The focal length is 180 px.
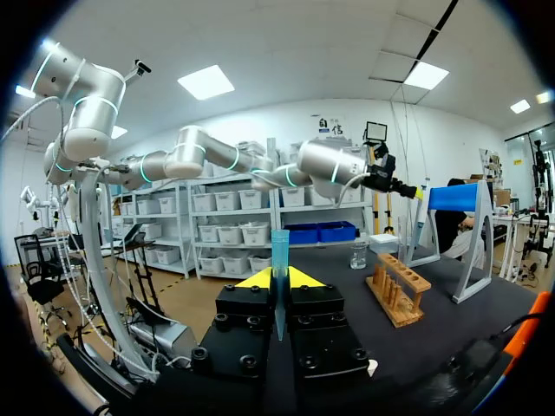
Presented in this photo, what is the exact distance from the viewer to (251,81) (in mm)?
2043

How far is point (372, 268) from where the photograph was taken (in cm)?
56.5

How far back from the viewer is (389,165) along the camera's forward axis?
1.439 feet

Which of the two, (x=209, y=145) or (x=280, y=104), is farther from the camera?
(x=280, y=104)

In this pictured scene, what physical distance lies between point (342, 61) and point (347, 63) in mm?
88

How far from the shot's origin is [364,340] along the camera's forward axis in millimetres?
232

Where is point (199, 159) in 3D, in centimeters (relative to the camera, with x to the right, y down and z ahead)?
(-28.6, -15.0, 58.2)

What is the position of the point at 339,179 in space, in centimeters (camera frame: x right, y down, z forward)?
(15.9, -6.1, 48.0)

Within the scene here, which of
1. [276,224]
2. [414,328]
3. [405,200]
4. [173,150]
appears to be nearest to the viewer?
[414,328]

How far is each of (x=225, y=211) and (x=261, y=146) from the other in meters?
0.96

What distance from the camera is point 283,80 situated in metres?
2.07

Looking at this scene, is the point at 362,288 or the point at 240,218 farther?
the point at 240,218

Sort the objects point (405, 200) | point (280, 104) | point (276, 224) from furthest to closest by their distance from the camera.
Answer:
point (280, 104), point (405, 200), point (276, 224)

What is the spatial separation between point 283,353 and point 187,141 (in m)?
0.65

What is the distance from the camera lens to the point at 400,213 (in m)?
2.36

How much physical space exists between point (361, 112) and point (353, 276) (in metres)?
2.77

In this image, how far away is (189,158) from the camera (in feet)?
1.80

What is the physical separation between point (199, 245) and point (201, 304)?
0.88 m

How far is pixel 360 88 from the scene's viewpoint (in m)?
2.18

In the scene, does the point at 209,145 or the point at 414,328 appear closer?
the point at 414,328

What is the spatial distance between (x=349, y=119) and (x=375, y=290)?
274.0 cm

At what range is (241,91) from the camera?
2269 mm

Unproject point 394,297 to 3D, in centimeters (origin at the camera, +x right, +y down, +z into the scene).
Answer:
(24.0, 20.3, 29.5)
